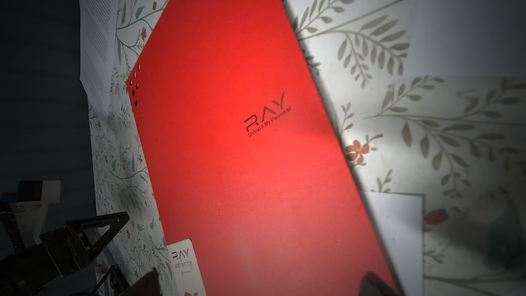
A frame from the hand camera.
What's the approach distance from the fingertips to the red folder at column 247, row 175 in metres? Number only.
0.10
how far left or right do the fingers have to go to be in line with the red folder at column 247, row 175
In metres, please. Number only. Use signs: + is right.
-0.01
